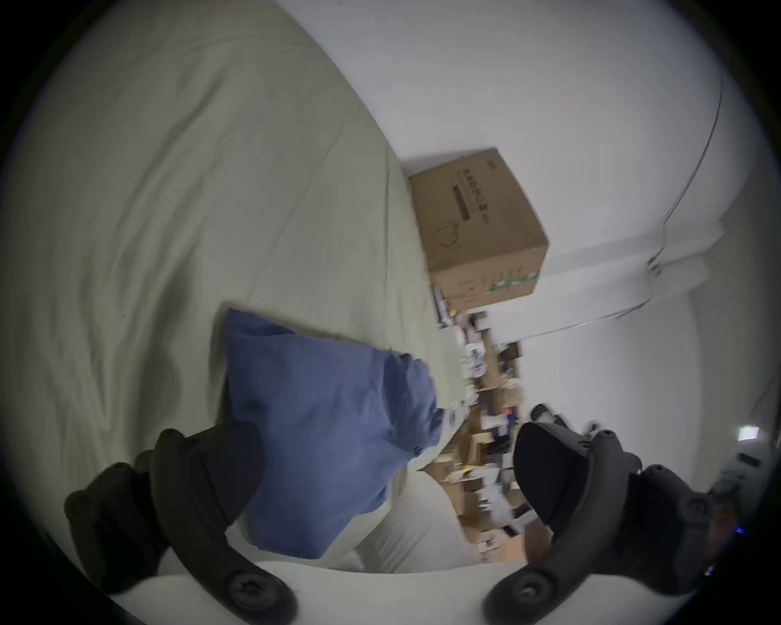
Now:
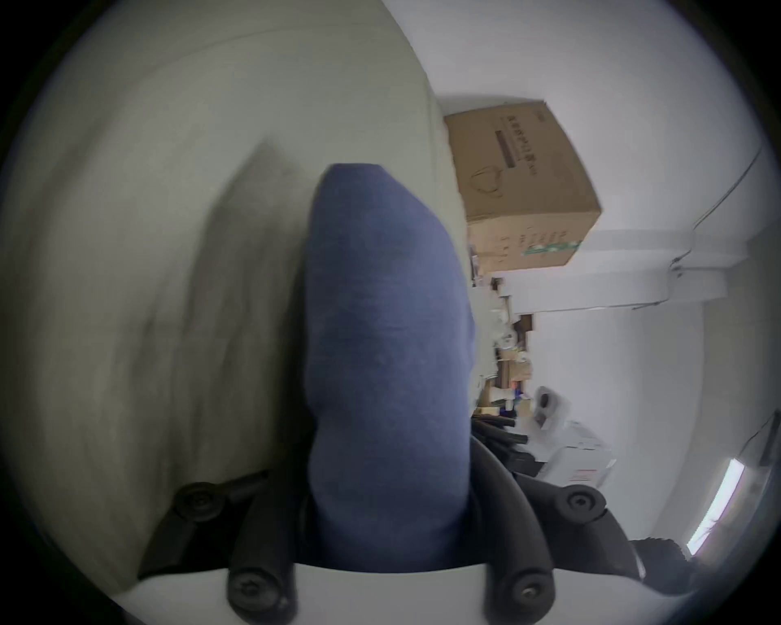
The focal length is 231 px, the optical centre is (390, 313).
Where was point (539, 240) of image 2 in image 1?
[499, 278]
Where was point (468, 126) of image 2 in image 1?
[429, 185]
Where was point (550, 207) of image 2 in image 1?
[501, 250]
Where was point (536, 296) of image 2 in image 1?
[518, 324]
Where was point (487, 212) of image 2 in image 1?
[448, 263]
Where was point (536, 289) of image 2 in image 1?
[516, 316]
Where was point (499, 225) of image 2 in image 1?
[460, 272]
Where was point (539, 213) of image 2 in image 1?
[492, 257]
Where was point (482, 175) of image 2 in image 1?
[443, 230]
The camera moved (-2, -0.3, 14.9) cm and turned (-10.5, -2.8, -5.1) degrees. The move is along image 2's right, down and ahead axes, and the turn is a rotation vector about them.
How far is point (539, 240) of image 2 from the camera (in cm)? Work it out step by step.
Match in image 1: (499, 278)
Lens distortion: too large to triangulate
Estimated depth: about 72.4 cm
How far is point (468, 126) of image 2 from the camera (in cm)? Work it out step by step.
Match in image 1: (429, 185)
Lens distortion: too large to triangulate
Estimated depth: about 72.2 cm
